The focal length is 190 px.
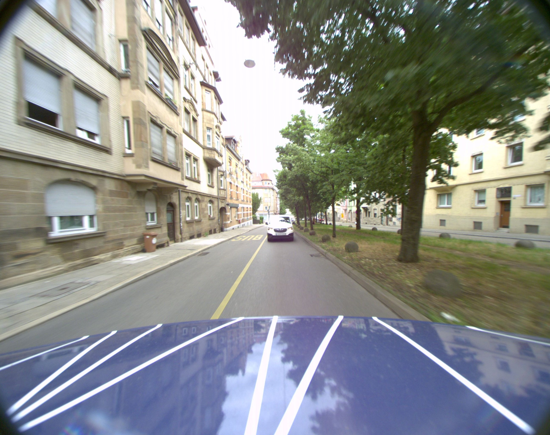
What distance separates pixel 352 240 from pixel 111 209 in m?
12.6

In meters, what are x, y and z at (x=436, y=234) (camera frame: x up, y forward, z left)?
(-1.47, 19.35, -16.11)

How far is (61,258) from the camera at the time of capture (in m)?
5.69

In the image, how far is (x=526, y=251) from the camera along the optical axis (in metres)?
7.04

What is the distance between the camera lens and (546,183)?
43.6 feet

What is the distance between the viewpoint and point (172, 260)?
26.8ft

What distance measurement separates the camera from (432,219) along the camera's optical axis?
23420mm

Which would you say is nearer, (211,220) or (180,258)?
(180,258)

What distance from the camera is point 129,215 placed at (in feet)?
27.4

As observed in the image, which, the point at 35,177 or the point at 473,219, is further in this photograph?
the point at 473,219

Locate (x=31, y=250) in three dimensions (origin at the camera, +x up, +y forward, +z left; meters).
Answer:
(-0.79, 5.01, 6.34)

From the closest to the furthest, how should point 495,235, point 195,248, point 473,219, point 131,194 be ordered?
point 131,194 < point 195,248 < point 495,235 < point 473,219

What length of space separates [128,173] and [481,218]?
26.7 m

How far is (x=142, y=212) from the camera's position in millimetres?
9097

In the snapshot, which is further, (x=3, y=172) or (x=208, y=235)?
(x=208, y=235)

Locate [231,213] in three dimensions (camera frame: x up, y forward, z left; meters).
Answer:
(0.81, 26.98, 6.20)

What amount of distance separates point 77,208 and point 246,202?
100ft

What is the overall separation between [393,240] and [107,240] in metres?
14.5

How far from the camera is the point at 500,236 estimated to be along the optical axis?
14955 millimetres

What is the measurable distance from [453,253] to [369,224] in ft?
118

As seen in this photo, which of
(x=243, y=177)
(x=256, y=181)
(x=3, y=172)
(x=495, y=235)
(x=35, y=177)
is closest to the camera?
(x=3, y=172)

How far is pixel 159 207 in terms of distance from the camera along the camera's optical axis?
1049 centimetres

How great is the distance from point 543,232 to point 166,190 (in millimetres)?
24889
